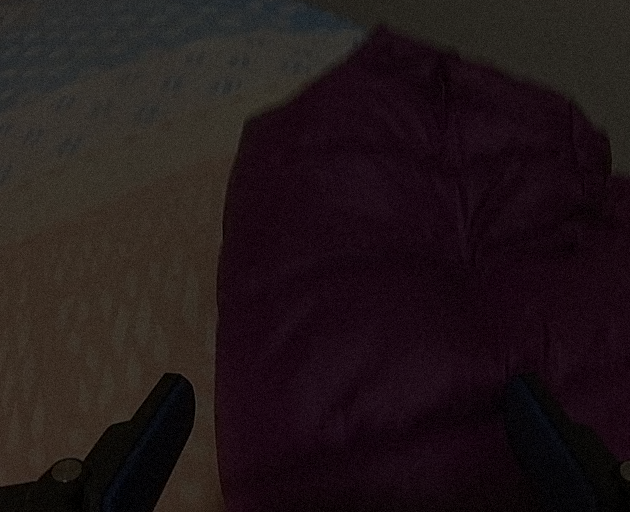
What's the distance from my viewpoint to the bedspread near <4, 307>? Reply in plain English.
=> The z-distance from the camera to the bedspread near <4, 307> is 8.8 in.
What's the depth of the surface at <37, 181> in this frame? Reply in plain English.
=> From the lens, the surface at <37, 181> is about 11.1 in away.
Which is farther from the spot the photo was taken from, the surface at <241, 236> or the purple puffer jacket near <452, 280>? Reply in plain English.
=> Checking the surface at <241, 236> against the purple puffer jacket near <452, 280>, the farther from the camera turns out to be the surface at <241, 236>.
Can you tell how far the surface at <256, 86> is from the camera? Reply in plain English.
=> The surface at <256, 86> lies at roughly 14.5 in from the camera.
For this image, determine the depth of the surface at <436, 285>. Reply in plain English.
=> The camera's distance to the surface at <436, 285> comes out to 5.1 in.
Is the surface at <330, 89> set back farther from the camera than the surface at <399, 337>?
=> yes
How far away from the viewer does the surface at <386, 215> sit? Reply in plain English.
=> The camera's distance to the surface at <386, 215> comes out to 5.8 in.
